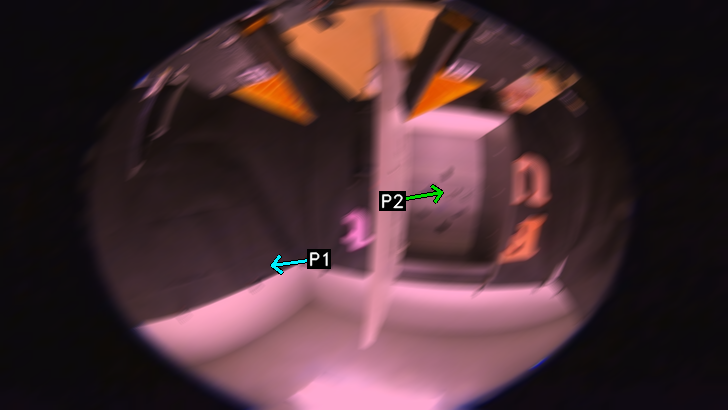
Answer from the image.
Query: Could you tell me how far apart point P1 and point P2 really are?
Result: Just about 47.7 inches.
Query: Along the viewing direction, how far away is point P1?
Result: Somewhere near 43.5 inches.
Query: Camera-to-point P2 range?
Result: Close to 32.2 inches.
